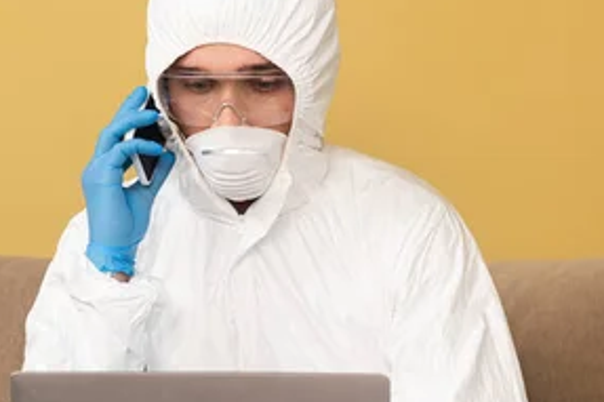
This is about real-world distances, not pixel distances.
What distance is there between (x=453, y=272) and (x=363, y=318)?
137 millimetres

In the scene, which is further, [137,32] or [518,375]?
[137,32]

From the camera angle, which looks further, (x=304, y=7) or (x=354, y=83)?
(x=354, y=83)

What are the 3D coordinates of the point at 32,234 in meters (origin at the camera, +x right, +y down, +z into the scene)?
(-0.53, 0.07, 3.39)

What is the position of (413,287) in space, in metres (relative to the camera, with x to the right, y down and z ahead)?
(0.15, 0.11, 2.26)

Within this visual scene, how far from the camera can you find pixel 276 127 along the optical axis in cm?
232

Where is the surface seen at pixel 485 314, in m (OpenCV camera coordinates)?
(0.24, 0.15, 2.25)

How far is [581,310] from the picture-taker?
2731mm

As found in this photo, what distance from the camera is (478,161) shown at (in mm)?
3328

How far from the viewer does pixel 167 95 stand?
2355 millimetres

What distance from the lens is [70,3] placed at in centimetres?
333

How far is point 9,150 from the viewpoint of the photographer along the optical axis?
3366mm

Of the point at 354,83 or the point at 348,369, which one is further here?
the point at 354,83

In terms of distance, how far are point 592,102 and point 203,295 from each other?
4.14ft

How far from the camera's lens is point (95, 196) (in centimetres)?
229

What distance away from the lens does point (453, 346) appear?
219 centimetres

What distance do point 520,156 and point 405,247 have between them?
42.9 inches

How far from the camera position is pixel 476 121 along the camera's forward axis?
3.32 metres

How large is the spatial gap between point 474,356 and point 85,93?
4.57ft

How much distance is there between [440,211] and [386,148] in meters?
1.00

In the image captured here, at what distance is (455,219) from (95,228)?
0.49 m
